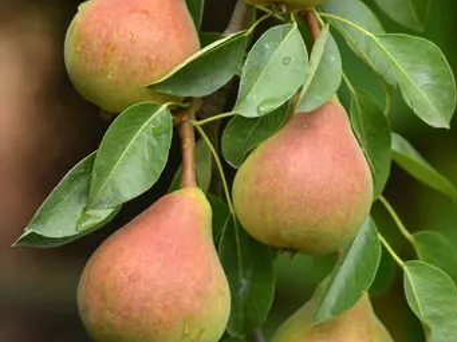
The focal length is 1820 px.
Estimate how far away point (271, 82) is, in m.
0.779
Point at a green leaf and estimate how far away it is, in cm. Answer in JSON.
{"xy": [437, 321], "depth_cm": 87.5}
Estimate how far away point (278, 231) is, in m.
0.776
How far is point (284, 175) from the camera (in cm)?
77.4
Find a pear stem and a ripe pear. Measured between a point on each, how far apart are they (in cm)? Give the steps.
Pear stem: at (188, 152), depth ~ 81.4 cm
Ripe pear: at (158, 285), depth ~ 76.6 cm
Offset across the image ~ 5.4 cm
Depth offset = 81.4 - 76.6 = 4.8 cm
Straight-line distance = sqrt(offset across the image**2 + depth offset**2) = sqrt(5.4**2 + 4.8**2) = 7.2 cm
